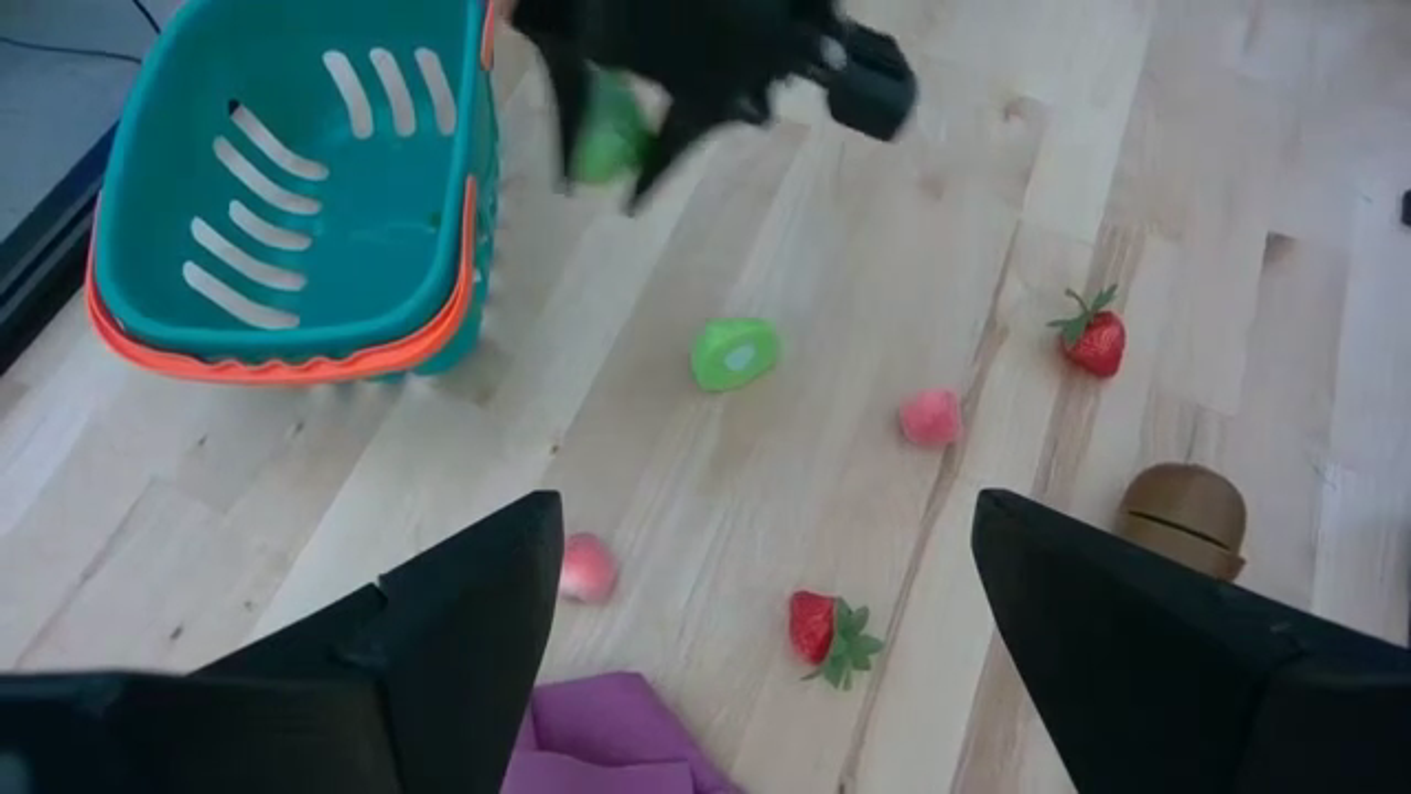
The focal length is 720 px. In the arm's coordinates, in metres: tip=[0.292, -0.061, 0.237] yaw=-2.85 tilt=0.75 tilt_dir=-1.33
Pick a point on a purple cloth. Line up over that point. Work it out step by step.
Purple cloth: at (605, 742)
Spot straight below the gripper: (713, 645)
Gap right in the image: about -0.048 m
Gap up in the image: about -0.041 m
Image right, in the arm's axes = (cos(yaw), sin(yaw)) = (cos(-2.85), sin(-2.85)) = (-0.958, -0.287)
Image up, in the arm's axes = (-sin(yaw), cos(yaw)) = (0.287, -0.958)
Move = gap right * image right + gap up * image up = -0.048 * (-0.958, -0.287) + (-0.041) * (0.287, -0.958) = (0.034, 0.053) m
Goal = tip + move = (0.292, -0.061) + (0.034, 0.053) = (0.326, -0.008) m
Length of the move = sqrt(0.034^2 + 0.053^2) = 0.063 m
Already lined up (within 0.02 m)? 0.063 >= 0.02, so no
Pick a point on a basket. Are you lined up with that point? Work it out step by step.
Basket: at (305, 144)
Spot straight below the gripper: (713, 645)
Gap right in the image: about -0.249 m
Gap up in the image: about 0.288 m
Image right, in the arm's axes = (cos(yaw), sin(yaw)) = (cos(-2.85), sin(-2.85)) = (-0.958, -0.287)
Image up, in the arm's axes = (-sin(yaw), cos(yaw)) = (0.287, -0.958)
Move = gap right * image right + gap up * image up = -0.249 * (-0.958, -0.287) + 0.288 * (0.287, -0.958) = (0.321, -0.204) m
Goal = tip + move = (0.292, -0.061) + (0.321, -0.204) = (0.613, -0.265) m
Length of the move = sqrt(0.321^2 + (-0.204)^2) = 0.380 m
Lined up (within 0.02 m)? 0.380 >= 0.02, so no
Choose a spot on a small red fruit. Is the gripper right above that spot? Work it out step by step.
Small red fruit: at (1090, 331)
Spot straight below the gripper: (713, 645)
Gap right in the image: about 0.198 m
Gap up in the image: about 0.155 m
Image right, in the arm's axes = (cos(yaw), sin(yaw)) = (cos(-2.85), sin(-2.85)) = (-0.958, -0.287)
Image up, in the arm's axes = (-sin(yaw), cos(yaw)) = (0.287, -0.958)
Move = gap right * image right + gap up * image up = 0.198 * (-0.958, -0.287) + 0.155 * (0.287, -0.958) = (-0.145, -0.205) m
Goal = tip + move = (0.292, -0.061) + (-0.145, -0.205) = (0.147, -0.266) m
Length of the move = sqrt((-0.145)^2 + (-0.205)^2) = 0.251 m
Lined up (within 0.02 m)? 0.251 >= 0.02, so no
